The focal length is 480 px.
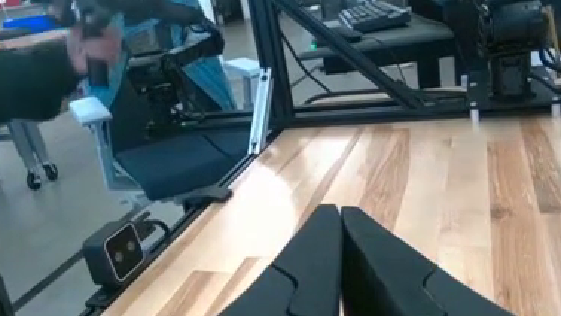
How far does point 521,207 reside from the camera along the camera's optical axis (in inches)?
18.06

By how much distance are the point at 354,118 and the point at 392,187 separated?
25.7 cm

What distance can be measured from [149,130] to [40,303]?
142.2 centimetres

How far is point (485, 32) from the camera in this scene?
0.65m

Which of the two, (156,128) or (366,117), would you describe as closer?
(366,117)

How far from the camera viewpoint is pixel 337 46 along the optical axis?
745 millimetres

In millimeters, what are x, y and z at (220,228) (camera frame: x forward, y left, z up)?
(533, 64, -77)

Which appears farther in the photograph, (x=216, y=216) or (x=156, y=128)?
(x=156, y=128)

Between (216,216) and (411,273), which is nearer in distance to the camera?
(411,273)

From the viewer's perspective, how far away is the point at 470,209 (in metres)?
0.47

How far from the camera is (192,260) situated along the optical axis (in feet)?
1.58

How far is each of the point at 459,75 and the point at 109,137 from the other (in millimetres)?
1202

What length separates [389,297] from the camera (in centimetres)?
6.5

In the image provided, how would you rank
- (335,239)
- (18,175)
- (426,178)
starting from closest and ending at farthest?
1. (335,239)
2. (426,178)
3. (18,175)

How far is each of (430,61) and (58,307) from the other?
5.520ft

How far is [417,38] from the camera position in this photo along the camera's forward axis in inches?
43.28

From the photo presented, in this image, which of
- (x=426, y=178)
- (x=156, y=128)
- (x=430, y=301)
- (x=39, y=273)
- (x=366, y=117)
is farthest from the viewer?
(x=39, y=273)

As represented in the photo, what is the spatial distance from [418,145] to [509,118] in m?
0.15

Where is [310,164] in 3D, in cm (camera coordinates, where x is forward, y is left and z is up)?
(66.0, -4.1, -0.9)

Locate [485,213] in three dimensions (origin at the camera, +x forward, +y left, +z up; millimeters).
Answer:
(462, -198, -54)

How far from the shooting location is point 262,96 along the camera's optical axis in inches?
30.73

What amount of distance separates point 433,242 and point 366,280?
383 mm

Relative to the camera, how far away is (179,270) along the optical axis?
0.47m
